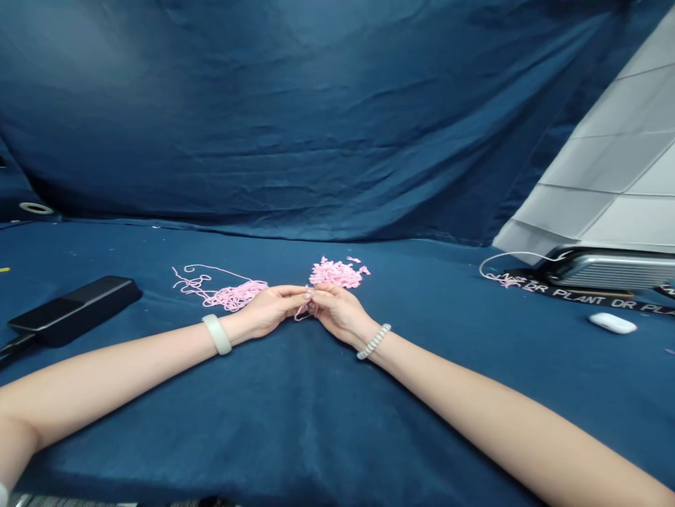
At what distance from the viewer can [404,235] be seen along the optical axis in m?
0.758

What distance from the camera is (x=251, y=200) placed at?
0.634 metres

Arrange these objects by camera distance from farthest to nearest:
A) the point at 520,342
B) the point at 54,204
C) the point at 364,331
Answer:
the point at 54,204
the point at 520,342
the point at 364,331

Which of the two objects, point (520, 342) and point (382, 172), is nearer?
point (520, 342)

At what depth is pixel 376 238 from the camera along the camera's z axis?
715 millimetres

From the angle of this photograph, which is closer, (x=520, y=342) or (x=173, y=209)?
(x=520, y=342)

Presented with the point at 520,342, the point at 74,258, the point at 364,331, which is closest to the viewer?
the point at 364,331

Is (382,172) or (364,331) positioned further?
(382,172)

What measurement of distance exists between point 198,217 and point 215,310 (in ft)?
1.802

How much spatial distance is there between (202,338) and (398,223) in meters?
0.617

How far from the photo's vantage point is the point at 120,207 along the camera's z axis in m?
0.603

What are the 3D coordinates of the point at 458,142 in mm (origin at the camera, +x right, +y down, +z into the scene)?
(281, -350, 571)

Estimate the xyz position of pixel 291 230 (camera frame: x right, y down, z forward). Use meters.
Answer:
(-0.147, -0.094, 0.680)

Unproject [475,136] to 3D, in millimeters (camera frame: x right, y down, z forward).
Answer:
(315, -362, 567)

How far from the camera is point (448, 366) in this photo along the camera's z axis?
26.2 cm

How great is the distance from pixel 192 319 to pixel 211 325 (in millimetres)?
96

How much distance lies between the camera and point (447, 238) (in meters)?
0.783

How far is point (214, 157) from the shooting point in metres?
0.529

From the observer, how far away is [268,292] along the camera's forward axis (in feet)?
1.071

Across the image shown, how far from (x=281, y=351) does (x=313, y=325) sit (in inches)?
2.83

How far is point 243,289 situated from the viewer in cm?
39.0

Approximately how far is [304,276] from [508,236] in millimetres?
653

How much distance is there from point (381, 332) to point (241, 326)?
17.6 cm
